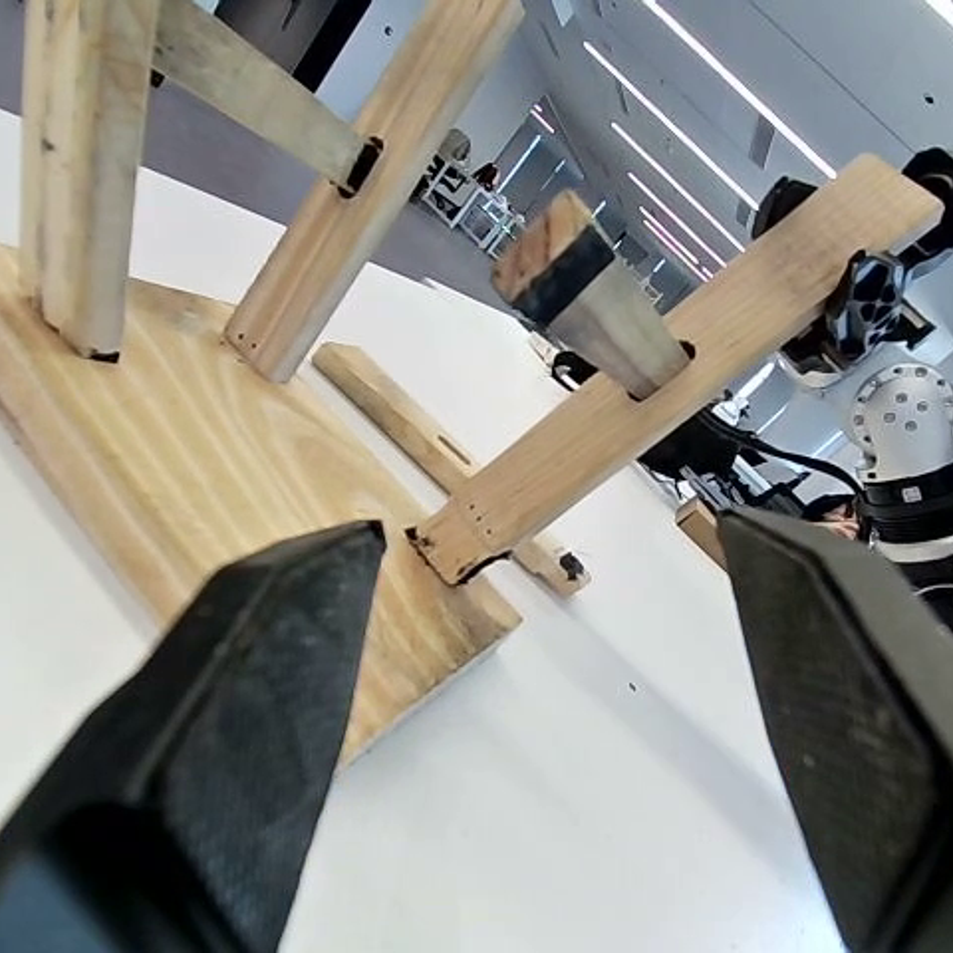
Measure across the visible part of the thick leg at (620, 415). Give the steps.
Actual size ≈ 24.7 cm
Edges: (435, 568), (907, 180)
Size in pixels = sqrt((907 - 435)^2 + (568 - 180)^2) = 611 px
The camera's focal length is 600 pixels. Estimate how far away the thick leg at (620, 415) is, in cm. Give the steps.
Depth = focal length * actual size / size in pixels = 600 * 24.7 / 611 = 24.3 cm
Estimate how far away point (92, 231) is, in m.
0.183
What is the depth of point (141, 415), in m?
0.203
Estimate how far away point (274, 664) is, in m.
0.066
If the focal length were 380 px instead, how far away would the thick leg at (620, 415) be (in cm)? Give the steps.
Depth = focal length * actual size / size in pixels = 380 * 24.7 / 611 = 15.4 cm
